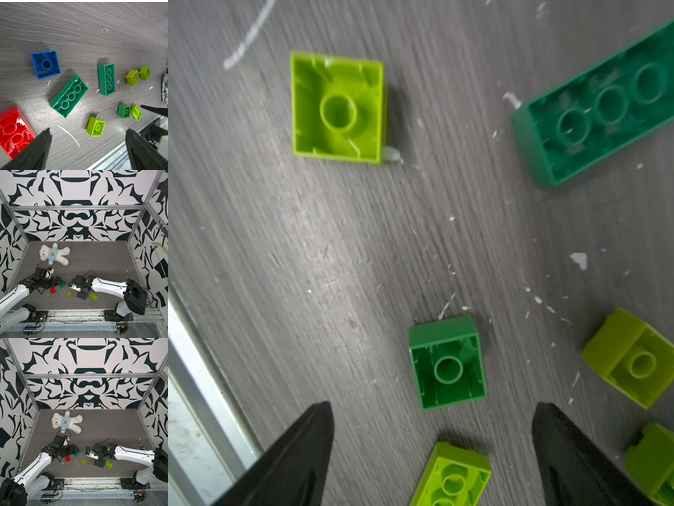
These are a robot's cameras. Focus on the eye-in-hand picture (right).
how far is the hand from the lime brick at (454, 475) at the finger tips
84 mm.
